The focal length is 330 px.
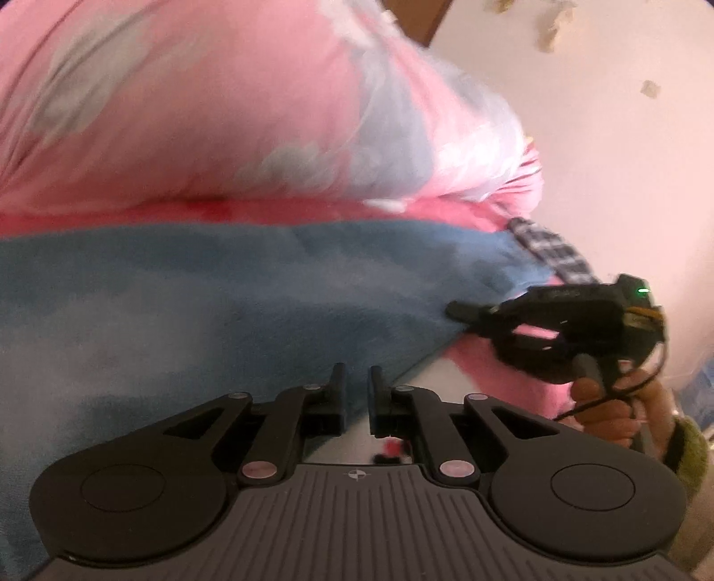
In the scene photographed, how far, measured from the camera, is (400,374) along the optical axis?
205mm

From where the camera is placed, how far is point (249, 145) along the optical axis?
251mm

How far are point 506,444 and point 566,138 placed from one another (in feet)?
5.847

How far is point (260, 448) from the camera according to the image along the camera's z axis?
67 millimetres

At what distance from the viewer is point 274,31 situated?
0.709 ft

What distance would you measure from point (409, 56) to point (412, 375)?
1.829 feet

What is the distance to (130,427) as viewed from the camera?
10.9 centimetres

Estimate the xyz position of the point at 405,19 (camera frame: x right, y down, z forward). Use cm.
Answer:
(36.0, -210.3, 190.9)

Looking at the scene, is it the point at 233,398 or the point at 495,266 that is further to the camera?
the point at 495,266

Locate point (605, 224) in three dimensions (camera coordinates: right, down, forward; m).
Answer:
(1.159, -0.319, 1.229)

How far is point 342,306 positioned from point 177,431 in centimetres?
17.0

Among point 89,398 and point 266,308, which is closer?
point 89,398

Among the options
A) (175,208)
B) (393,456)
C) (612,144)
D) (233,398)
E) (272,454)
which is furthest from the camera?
(612,144)

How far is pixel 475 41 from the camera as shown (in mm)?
1560

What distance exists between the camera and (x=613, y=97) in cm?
104.7

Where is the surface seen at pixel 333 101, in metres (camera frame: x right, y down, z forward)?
(-0.025, -0.182, 0.281)

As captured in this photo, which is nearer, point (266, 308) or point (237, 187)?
point (266, 308)

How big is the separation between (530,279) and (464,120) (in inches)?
10.71

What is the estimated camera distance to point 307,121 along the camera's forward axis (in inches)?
10.71

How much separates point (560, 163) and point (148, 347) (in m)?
1.773

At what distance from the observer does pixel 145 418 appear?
116 mm

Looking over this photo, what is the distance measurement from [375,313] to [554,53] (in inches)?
75.91

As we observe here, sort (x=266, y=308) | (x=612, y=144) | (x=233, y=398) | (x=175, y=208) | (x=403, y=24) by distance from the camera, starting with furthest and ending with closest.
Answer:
(x=403, y=24) → (x=612, y=144) → (x=175, y=208) → (x=266, y=308) → (x=233, y=398)
